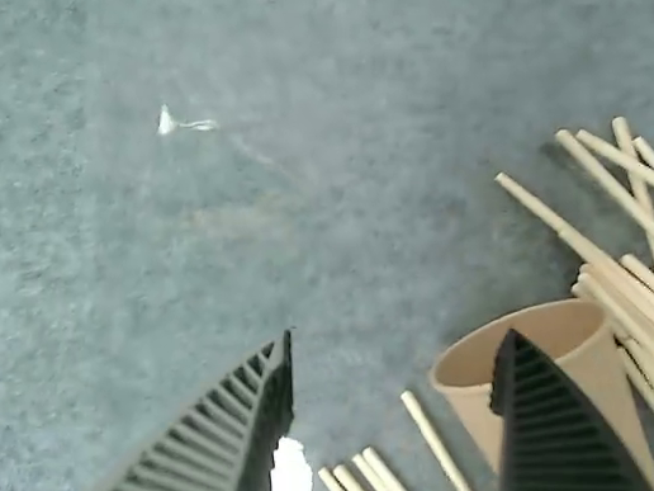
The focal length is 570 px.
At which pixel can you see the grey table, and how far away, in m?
[124,206], 0.288 m

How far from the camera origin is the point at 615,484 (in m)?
0.082

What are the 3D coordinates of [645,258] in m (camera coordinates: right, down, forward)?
(0.148, 0.006, 0.263)

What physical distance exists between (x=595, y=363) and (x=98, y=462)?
0.232 metres

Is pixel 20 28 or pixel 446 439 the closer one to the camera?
pixel 446 439

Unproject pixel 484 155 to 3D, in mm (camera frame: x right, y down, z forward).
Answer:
(75, -43, 273)

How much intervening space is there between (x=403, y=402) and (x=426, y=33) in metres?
0.178

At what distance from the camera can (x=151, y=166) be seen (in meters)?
0.288

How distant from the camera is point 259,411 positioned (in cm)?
10.1

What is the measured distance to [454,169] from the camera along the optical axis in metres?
0.274

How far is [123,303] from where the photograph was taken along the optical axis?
0.285 meters

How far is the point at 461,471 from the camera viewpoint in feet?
0.872

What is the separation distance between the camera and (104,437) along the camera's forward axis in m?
0.282

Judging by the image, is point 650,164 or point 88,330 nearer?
point 650,164

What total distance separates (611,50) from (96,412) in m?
0.303

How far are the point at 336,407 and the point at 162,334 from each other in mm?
92

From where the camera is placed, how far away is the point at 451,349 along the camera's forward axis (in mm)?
265
